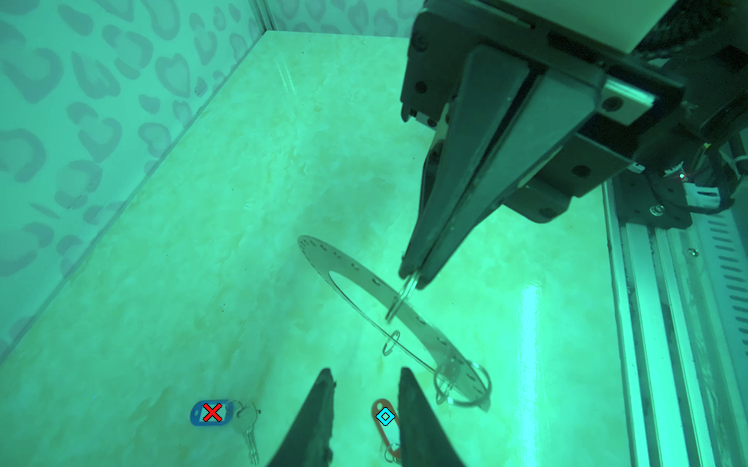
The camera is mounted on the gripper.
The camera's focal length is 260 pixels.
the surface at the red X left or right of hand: Left.
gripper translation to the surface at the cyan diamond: Right by 0.024 m, down by 0.187 m, forward by 0.098 m.
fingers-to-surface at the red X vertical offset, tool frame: Down by 0.202 m.
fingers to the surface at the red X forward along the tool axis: 0.112 m.
